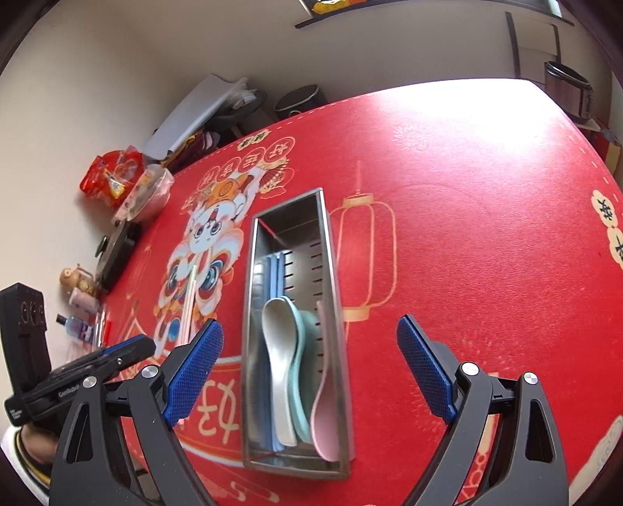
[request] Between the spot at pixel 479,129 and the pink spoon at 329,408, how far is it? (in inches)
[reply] About 15.7in.
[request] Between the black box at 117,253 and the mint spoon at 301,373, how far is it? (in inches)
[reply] About 26.8in.
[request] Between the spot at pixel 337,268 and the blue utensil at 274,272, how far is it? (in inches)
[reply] About 3.0in.
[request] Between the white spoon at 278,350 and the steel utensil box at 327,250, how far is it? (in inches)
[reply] About 4.2in.
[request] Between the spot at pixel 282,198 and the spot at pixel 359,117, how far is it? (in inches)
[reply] About 8.5in.
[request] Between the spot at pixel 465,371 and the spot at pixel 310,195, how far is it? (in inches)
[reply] About 9.5in.
